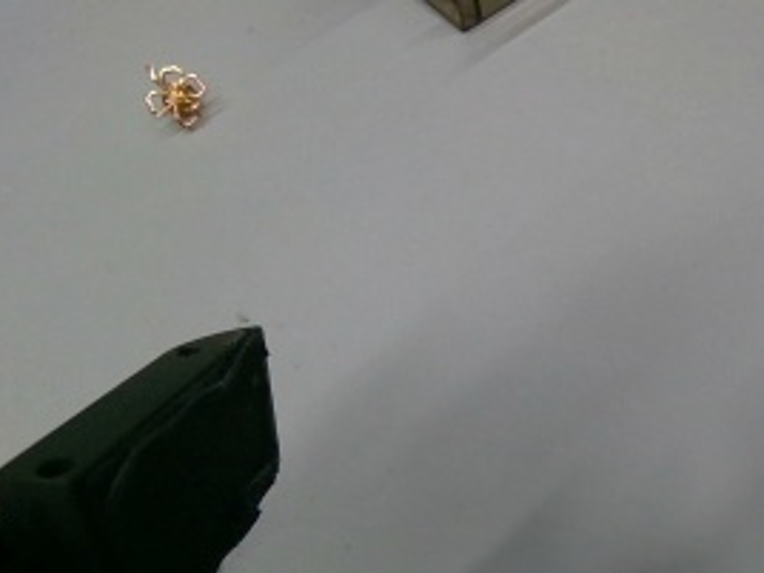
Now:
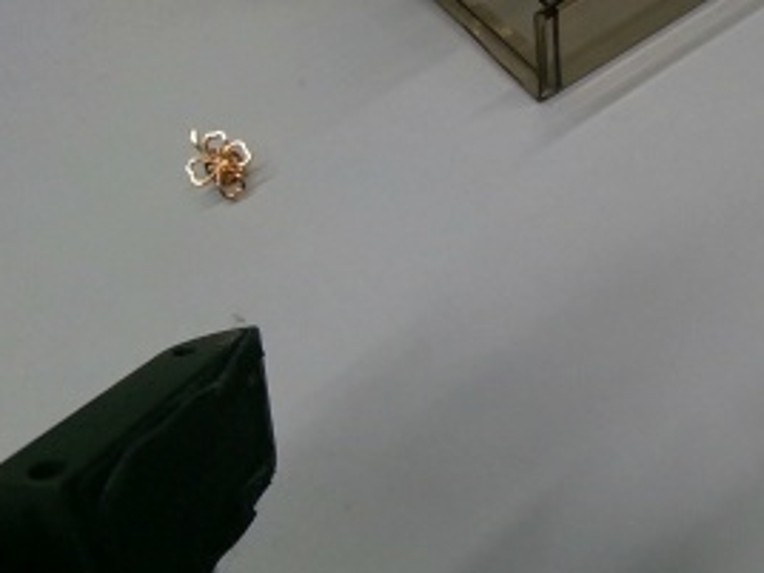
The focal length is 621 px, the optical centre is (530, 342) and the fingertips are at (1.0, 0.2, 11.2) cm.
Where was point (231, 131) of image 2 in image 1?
[185, 66]
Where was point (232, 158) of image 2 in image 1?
[187, 90]
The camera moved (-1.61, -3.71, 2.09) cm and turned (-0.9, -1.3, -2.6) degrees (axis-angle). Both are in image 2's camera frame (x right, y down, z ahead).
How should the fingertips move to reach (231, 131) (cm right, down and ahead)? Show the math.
Same point in image 1: (185, 66)
Lens distortion: small
Without the rotation = (185, 66) rotated by (0.9, 1.3, 2.6) degrees = (214, 43)
Shift in y = 43 - 131 = -88 px
Pixels from centre = 43 - 342 = -299 px
Depth = (focal length * move down - pixels from centre * move ahead) / shift = (621 * (-3.71) - (-299) * 2.09) / (-88) = (-2303.91 - (-624.91)) / (-88) = -1679 / (-88) = 19.1 cm
Right of the camera ~ -9.3 cm
Down from the camera ~ -6.6 cm
Offset = (right, down, depth) - fingertips = (-9.3, -6.6, 19.1) - (1.0, 0.2, 11.2) = (-10.3, -6.8, 7.9) cm
Between the fingers? no
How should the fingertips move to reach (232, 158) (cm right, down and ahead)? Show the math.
Same point in image 1: (187, 90)
Lens distortion: small
Without the rotation = (187, 90) rotated by (0.9, 1.3, 2.6) degrees = (215, 67)
Shift in y = 67 - 158 = -91 px
Pixels from centre = 67 - 342 = -275 px
Depth = (focal length * move down - pixels from centre * move ahead) / shift = (621 * (-3.71) - (-275) * 2.09) / (-91) = (-2303.91 - (-574.75)) / (-91) = -1729.16 / (-91) = 19.0 cm
Right of the camera ~ -9.2 cm
Down from the camera ~ -5.7 cm
Offset = (right, down, depth) - fingertips = (-9.2, -5.7, 19.0) - (1.0, 0.2, 11.2) = (-10.2, -5.9, 7.8) cm
Between the fingers? no
